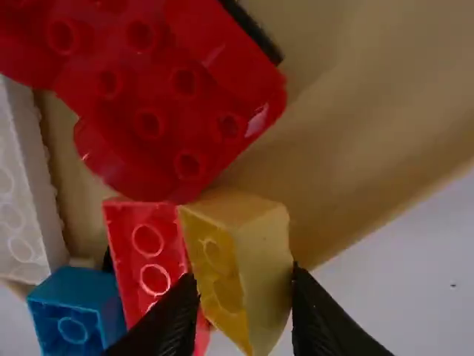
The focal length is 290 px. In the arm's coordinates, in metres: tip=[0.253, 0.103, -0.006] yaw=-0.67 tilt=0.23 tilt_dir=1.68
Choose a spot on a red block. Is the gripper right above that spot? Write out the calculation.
Red block: pixel (147, 259)
Spot straight below the gripper: (244, 285)
Offset right in the image ≈ -0.034 m
Offset up in the image ≈ 0.005 m
Image right, in the arm's axes = (cos(yaw), sin(yaw)) = (cos(-0.67), sin(-0.67)) = (0.784, -0.621)
Image up, in the arm's axes = (-sin(yaw), cos(yaw)) = (0.621, 0.784)
Move = offset right × image right + offset up × image up = -0.034 × (0.784, -0.621) + 0.005 × (0.621, 0.784) = (-0.024, 0.025) m
Target = tip + move = (0.253, 0.103) + (-0.024, 0.025) = (0.229, 0.128) m
Length of the move = √((-0.024)² + 0.025²) = 0.035 m
Lined up (within 0.02 m)? 0.035 ≥ 0.02, so no
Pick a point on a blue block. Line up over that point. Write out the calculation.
Blue block: pixel (74, 305)
Spot straight below the gripper: (244, 285)
Offset right in the image ≈ -0.061 m
Offset up in the image ≈ -0.013 m
Image right, in the arm's axes = (cos(yaw), sin(yaw)) = (cos(-0.67), sin(-0.67)) = (0.784, -0.621)
Image up, in the arm's axes = (-sin(yaw), cos(yaw)) = (0.621, 0.784)
Move = offset right × image right + offset up × image up = -0.061 × (0.784, -0.621) + (-0.013) × (0.621, 0.784) = (-0.056, 0.028) m
Target = tip + move = (0.253, 0.103) + (-0.056, 0.028) = (0.197, 0.131) m
Length of the move = √((-0.056)² + 0.028²) = 0.063 m
Lined up before the move (within 0.02 m)? 0.063 ≥ 0.02, so no
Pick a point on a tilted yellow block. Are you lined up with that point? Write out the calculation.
Tilted yellow block: pixel (266, 267)
Spot straight below the gripper: (244, 285)
Offset right in the image ≈ 0.008 m
Offset up in the image ≈ 0.013 m
Image right, in the arm's axes = (cos(yaw), sin(yaw)) = (cos(-0.67), sin(-0.67)) = (0.784, -0.621)
Image up, in the arm's axes = (-sin(yaw), cos(yaw)) = (0.621, 0.784)
Move = offset right × image right + offset up × image up = 0.008 × (0.784, -0.621) + 0.013 × (0.621, 0.784) = (0.014, 0.005) m
Target = tip + move = (0.253, 0.103) + (0.014, 0.005) = (0.267, 0.108) m
Length of the move = √(0.014² + 0.005²) = 0.015 m
Lined up (within 0.02 m)? 0.015 < 0.02, so yes
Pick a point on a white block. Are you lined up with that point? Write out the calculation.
White block: pixel (22, 215)
Spot straight below the gripper: (244, 285)
Offset right in the image ≈ -0.092 m
Offset up in the image ≈ 0.014 m
Image right, in the arm's axes = (cos(yaw), sin(yaw)) = (cos(-0.67), sin(-0.67)) = (0.784, -0.621)
Image up, in the arm's axes = (-sin(yaw), cos(yaw)) = (0.621, 0.784)
Move = offset right × image right + offset up × image up = -0.092 × (0.784, -0.621) + 0.014 × (0.621, 0.784) = (-0.063, 0.068) m
Target = tip + move = (0.253, 0.103) + (-0.063, 0.068) = (0.190, 0.171) m
Length of the move = √((-0.063)² + 0.068²) = 0.093 m
Lined up (within 0.02 m)? 0.093 ≥ 0.02, so no
